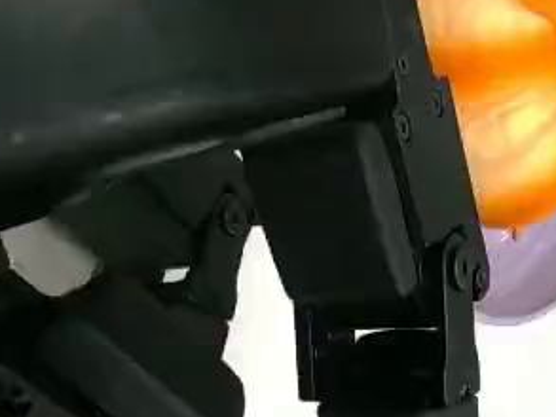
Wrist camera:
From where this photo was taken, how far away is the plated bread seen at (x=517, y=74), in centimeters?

20.8

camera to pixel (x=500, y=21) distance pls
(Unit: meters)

0.209

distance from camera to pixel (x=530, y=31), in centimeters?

21.2

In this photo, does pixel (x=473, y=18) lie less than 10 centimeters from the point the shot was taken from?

no

